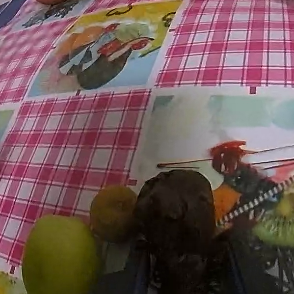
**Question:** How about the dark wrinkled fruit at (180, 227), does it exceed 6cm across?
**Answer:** No

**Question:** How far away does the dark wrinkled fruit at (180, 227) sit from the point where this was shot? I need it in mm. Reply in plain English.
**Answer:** Seen from the camera, the dark wrinkled fruit at (180, 227) lies at a depth of 103mm.

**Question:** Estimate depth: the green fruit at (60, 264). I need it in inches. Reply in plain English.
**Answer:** The distance between the lens and the green fruit at (60, 264) is 4.2in.

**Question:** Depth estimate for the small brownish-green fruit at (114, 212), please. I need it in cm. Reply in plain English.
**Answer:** From the lens, the small brownish-green fruit at (114, 212) is about 12.5cm away.

